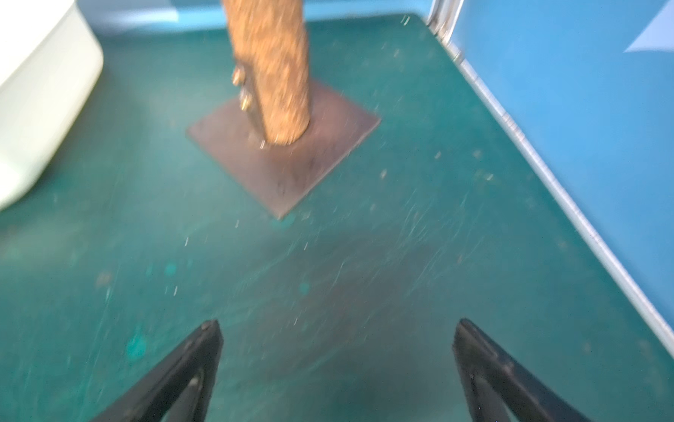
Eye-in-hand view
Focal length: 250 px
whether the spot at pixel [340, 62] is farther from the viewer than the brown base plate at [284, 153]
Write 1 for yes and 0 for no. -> 1
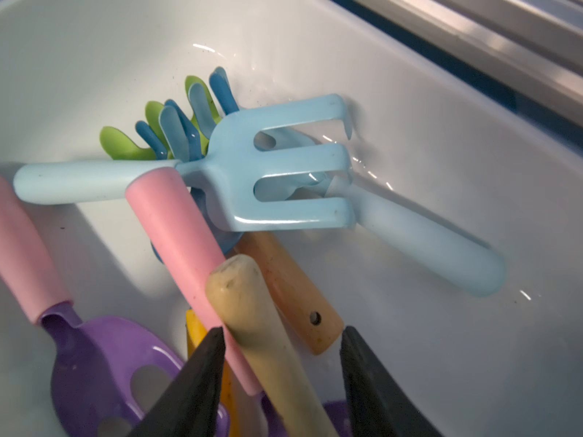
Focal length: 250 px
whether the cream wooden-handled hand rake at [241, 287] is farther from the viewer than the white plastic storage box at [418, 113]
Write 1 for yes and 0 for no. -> 0
